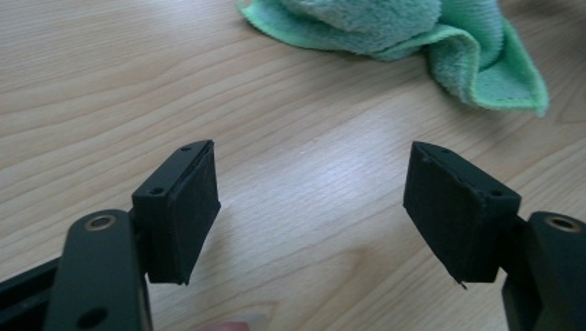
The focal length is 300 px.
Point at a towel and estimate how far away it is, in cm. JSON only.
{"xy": [382, 29], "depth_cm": 15.2}
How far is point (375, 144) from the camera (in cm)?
14.6
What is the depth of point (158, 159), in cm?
13.1
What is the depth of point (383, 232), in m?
0.125
